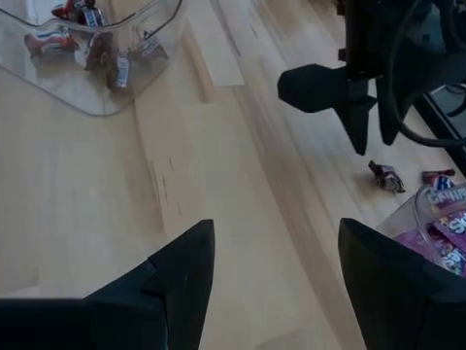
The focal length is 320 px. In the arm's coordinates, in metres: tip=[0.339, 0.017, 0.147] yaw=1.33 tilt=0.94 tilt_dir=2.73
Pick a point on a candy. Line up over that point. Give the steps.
Candy: at (52, 45)
Where the gripper would land: (205, 309)
Gap right in the image ≈ -0.173 m
Gap up in the image ≈ 0.235 m
Image right, in the arm's axes = (cos(yaw), sin(yaw)) = (cos(1.33), sin(1.33)) = (0.238, 0.971)
Image up, in the arm's axes = (-sin(yaw), cos(yaw)) = (-0.971, 0.238)
Move = gap right × image right + gap up × image up = -0.173 × (0.238, 0.971) + 0.235 × (-0.971, 0.238) = (-0.269, -0.112) m
New position = tip + move = (0.339, 0.017) + (-0.269, -0.112) = (0.070, -0.095) m
Distance to move = √((-0.269)² + (-0.112)²) = 0.291 m
Lined up before the move (within 0.02 m)? 0.291 ≥ 0.02, so no
